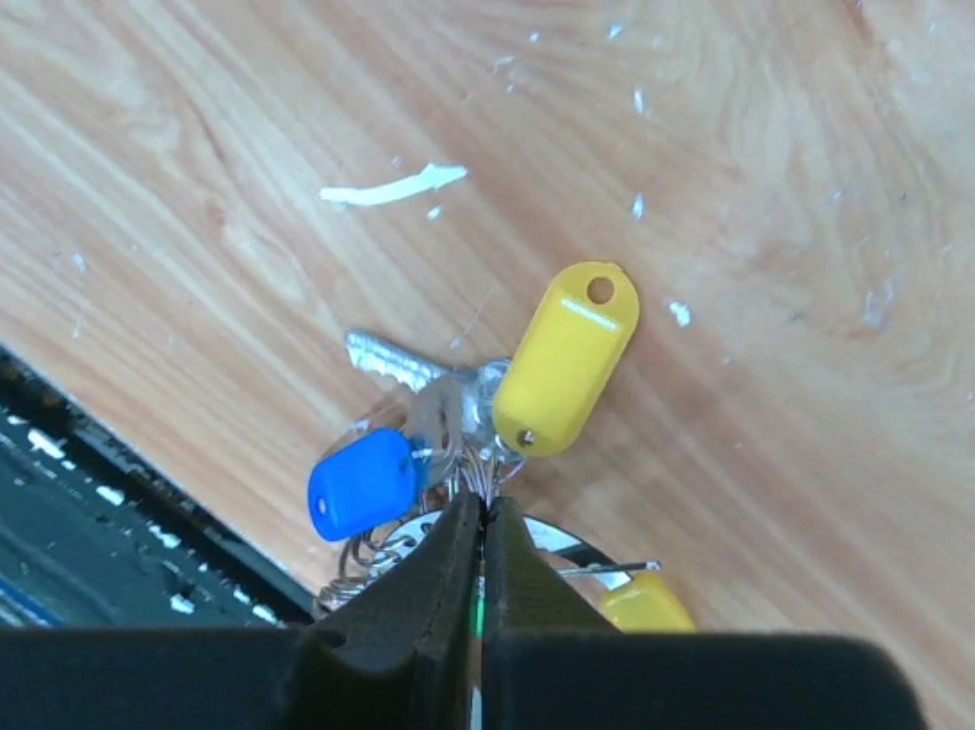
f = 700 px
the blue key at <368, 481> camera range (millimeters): 164
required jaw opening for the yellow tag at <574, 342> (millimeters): 21
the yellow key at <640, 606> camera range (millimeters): 181
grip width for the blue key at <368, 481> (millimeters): 20
